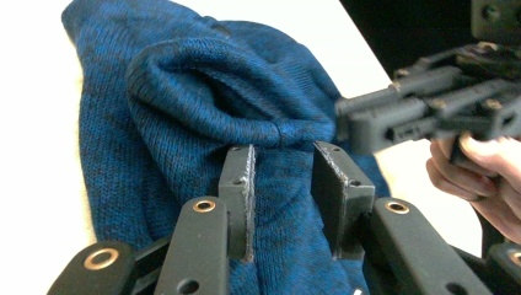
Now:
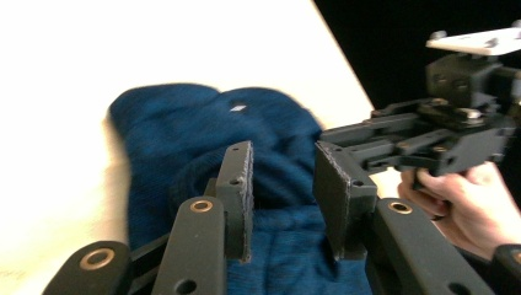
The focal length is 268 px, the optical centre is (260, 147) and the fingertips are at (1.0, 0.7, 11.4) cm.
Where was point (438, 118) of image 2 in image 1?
[488, 68]
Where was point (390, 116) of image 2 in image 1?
[422, 74]
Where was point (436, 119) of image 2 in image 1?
[487, 69]
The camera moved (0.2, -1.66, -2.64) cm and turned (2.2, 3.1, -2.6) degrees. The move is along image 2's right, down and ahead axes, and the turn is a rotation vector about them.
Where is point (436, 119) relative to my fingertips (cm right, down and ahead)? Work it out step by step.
Same point in image 1: (487, 69)
Lens distortion: small
Corrected for the turn = (487, 69) rotated by (-2.2, -3.1, 2.6) degrees = (464, 93)
Shift in x = 464 - 436 = 28 px
Pixels from centre = 464 - 260 = 204 px
Depth = (focal length * move right - pixels from centre * move ahead) / shift = (268 * 0.2 - 204 * (-2.64)) / 28 = (53.6 - (-538.56)) / 28 = 592.16 / 28 = 21.1 cm
Right of the camera ~ 14.0 cm
Down from the camera ~ -2.2 cm
From the fingertips = (right, down, depth) - fingertips = (14.0, -2.2, 21.1) - (1.0, 0.7, 11.4) = (13.0, -2.9, 9.7) cm
Between the fingers? no
